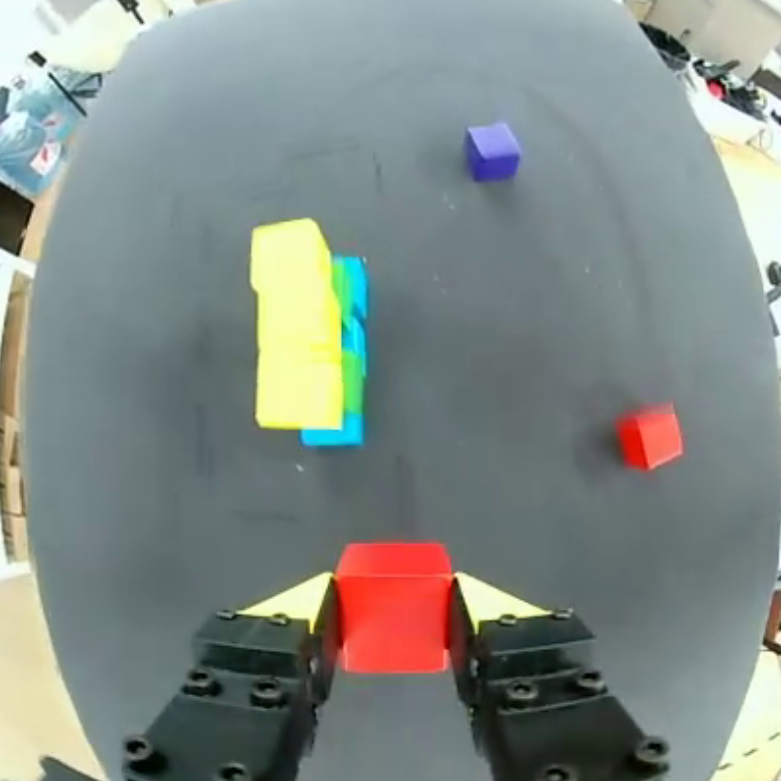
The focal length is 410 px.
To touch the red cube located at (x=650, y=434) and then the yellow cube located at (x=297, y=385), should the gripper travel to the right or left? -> Left
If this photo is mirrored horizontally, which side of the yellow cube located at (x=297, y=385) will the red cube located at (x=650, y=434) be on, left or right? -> Left
